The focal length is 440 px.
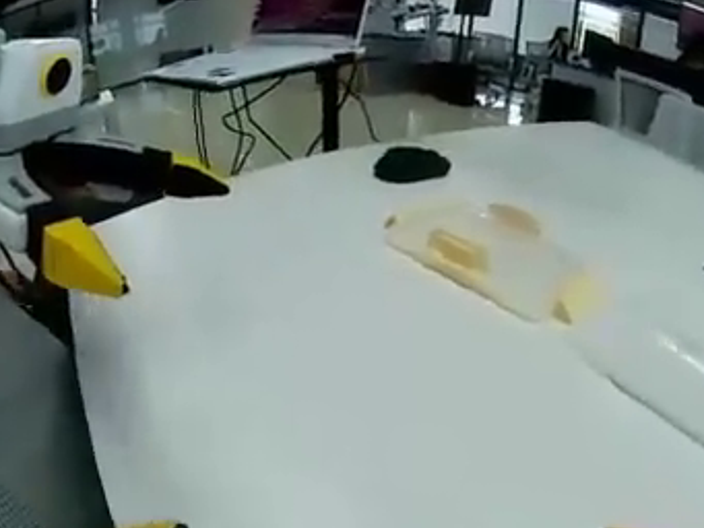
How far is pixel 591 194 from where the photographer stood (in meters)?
0.539

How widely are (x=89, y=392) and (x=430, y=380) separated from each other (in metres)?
0.232

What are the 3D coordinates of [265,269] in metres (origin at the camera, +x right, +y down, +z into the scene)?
(-0.075, 0.004, 0.373)

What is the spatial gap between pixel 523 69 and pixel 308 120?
253.6cm

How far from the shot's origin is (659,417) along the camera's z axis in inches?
8.76

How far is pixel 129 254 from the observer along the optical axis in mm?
405

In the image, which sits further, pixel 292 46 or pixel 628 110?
pixel 628 110

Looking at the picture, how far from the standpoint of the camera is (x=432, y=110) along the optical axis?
4.136 metres

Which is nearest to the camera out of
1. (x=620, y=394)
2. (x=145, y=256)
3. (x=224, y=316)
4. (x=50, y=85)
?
(x=50, y=85)

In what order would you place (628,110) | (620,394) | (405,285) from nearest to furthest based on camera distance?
(620,394)
(405,285)
(628,110)

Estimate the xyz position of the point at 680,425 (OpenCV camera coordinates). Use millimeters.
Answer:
(219, 101, 214)

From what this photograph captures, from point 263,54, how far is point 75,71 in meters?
0.500

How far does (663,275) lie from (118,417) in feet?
1.636

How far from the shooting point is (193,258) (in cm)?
39.1

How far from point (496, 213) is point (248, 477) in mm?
328

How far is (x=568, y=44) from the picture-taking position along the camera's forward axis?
3.866 metres

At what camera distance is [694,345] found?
27.9 cm

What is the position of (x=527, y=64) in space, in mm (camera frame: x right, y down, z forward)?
(1889, -2294, 4226)

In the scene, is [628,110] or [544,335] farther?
[628,110]

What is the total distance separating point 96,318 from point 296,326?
6.98 inches

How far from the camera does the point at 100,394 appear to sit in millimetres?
250

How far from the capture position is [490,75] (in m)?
4.450

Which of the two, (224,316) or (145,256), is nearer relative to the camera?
(224,316)
